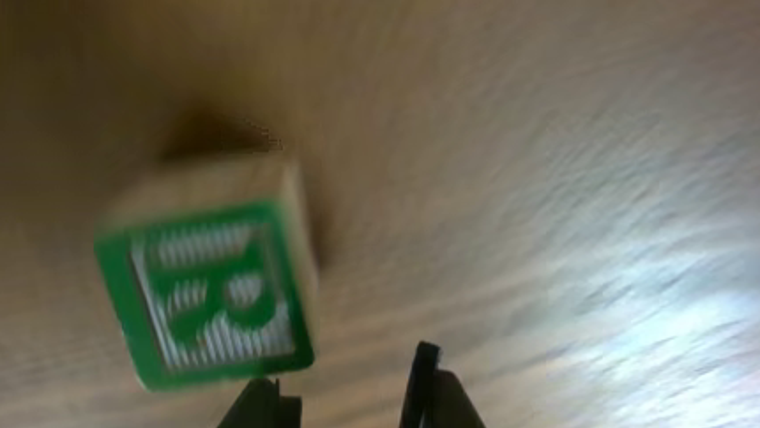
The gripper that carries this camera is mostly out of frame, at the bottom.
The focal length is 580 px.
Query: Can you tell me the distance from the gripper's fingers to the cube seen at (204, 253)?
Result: 3.3 centimeters
